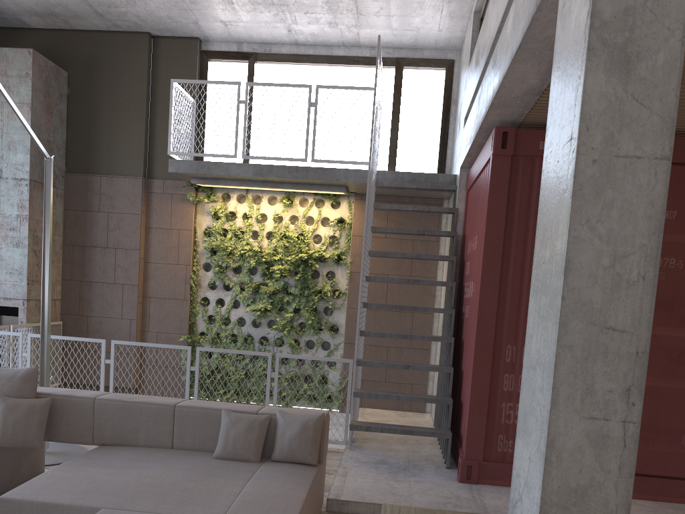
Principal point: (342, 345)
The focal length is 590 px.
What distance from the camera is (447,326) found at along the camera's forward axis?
663 cm

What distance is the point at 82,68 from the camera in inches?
326

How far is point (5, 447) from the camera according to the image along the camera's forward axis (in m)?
4.31

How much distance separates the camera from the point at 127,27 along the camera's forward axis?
318 inches

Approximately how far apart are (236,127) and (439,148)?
2794 mm

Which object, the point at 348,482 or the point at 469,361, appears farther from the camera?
the point at 469,361

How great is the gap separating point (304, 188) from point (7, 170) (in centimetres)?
389

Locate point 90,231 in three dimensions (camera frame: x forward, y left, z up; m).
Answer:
(8.45, 3.63, 1.63)

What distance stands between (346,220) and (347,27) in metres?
2.45

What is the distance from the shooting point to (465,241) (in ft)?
21.8

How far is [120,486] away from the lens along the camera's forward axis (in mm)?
3514

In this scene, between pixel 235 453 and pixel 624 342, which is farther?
pixel 235 453

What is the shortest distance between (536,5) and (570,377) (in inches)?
82.3

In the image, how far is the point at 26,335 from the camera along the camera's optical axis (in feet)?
25.4

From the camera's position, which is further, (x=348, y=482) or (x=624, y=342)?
(x=348, y=482)

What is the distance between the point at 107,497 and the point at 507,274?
3594 mm

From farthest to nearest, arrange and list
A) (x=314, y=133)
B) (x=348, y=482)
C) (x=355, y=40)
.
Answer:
(x=355, y=40) → (x=314, y=133) → (x=348, y=482)

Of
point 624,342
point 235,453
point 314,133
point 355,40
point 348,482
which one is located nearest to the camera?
point 624,342

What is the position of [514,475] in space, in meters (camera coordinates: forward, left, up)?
(2.72, -0.80, -0.60)

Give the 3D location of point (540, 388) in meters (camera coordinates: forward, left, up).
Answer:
(2.37, -0.80, -0.17)

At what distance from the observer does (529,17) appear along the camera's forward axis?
324cm

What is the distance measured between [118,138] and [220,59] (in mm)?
1829

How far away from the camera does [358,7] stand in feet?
23.1
